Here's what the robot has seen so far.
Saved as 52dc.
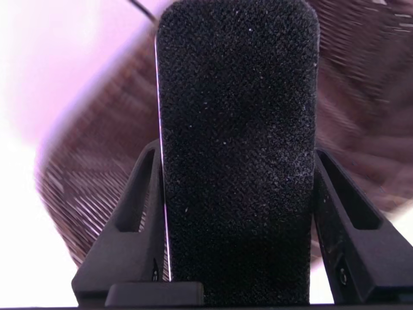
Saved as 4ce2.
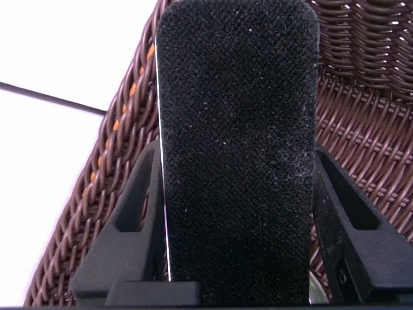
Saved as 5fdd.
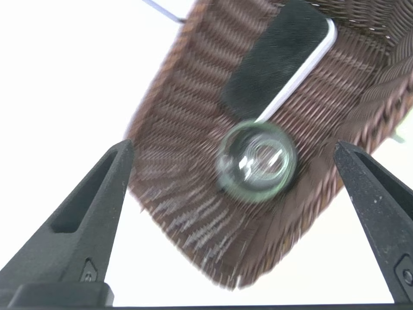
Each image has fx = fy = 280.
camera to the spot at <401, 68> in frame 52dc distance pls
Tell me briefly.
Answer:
About 0.184 m.
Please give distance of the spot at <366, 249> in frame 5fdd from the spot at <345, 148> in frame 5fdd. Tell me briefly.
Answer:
Around 0.210 m, point to point.
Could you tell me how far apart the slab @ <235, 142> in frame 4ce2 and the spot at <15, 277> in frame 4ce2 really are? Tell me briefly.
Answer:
Approximately 0.167 m.
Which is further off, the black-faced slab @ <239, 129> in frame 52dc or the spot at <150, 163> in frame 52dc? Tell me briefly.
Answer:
The spot at <150, 163> in frame 52dc, I'd say.
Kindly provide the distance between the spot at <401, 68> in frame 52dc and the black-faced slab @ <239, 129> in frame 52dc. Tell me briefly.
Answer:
About 0.159 m.
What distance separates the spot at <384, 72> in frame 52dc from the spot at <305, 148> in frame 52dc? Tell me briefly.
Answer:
The distance is about 0.154 m.
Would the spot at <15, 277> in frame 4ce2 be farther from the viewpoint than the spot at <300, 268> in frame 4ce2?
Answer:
Yes
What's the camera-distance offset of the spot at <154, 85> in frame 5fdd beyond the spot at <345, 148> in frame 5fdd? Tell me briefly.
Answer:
It's 0.178 m deeper.
